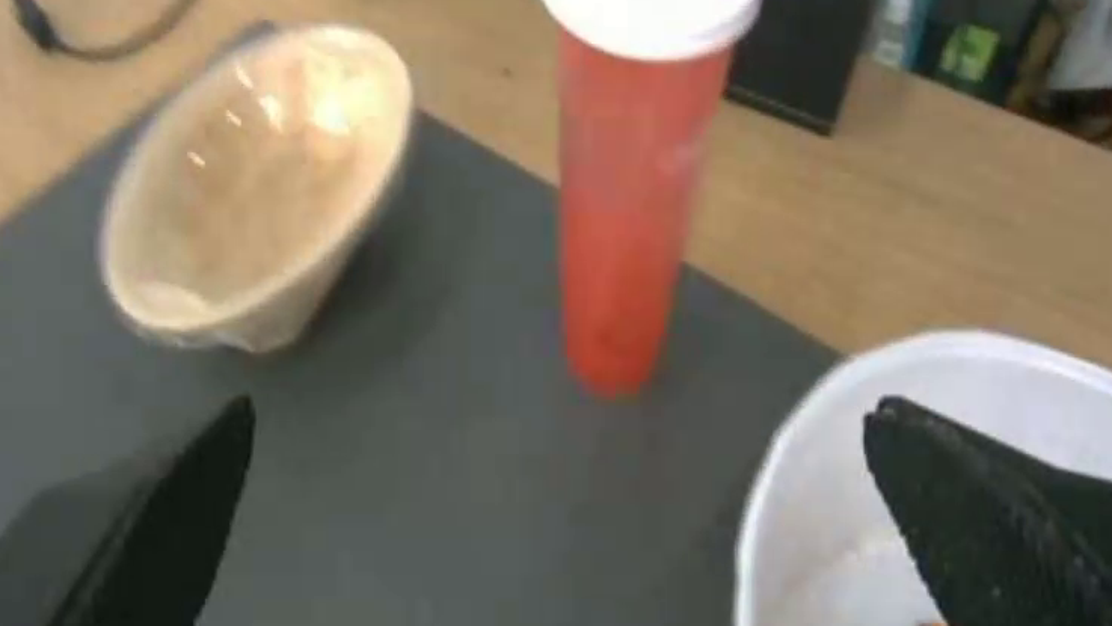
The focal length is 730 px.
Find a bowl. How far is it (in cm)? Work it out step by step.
Pixel: (246, 196)
Opposite edges: (155, 338), (352, 29)
Apparent size = √((352 − 155)² + (338 − 29)²) = 366 px
Actual size ≈ 21.4 cm
Distance from the camera = focal length × actual size ÷ apparent size = 730 × 21.4 ÷ 366 = 42.7 cm
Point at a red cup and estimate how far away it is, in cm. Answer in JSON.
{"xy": [632, 113], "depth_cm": 29.4}
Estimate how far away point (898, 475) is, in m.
0.111
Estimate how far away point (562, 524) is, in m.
0.377
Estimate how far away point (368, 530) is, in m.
0.379
